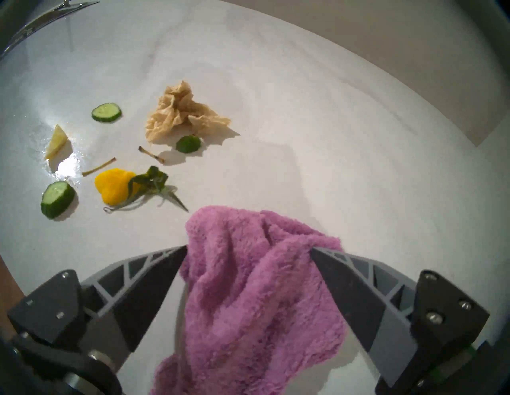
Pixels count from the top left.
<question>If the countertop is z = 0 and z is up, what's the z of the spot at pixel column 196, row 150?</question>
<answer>0.0 cm</answer>
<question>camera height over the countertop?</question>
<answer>13.5 cm</answer>
